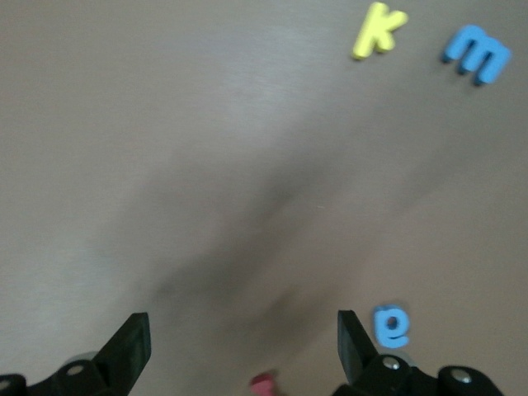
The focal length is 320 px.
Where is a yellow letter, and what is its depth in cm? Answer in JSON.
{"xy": [380, 22], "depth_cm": 19.8}
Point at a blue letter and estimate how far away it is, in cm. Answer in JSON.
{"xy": [484, 49], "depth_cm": 20.2}
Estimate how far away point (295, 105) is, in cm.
21.0
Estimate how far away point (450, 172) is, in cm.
22.3
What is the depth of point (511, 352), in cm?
25.3
